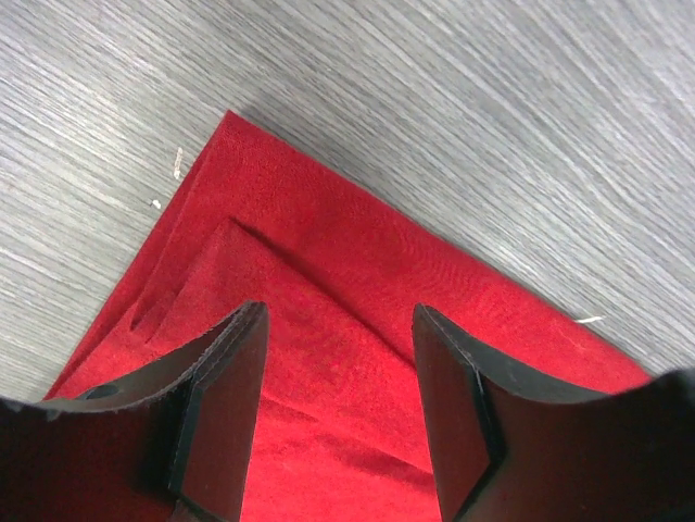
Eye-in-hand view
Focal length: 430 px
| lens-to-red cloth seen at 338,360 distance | 18.6 cm |
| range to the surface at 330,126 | 15.4 cm |
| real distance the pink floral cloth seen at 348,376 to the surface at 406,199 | no pink floral cloth in view |
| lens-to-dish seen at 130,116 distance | no dish visible |
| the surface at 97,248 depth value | 16.2 cm |
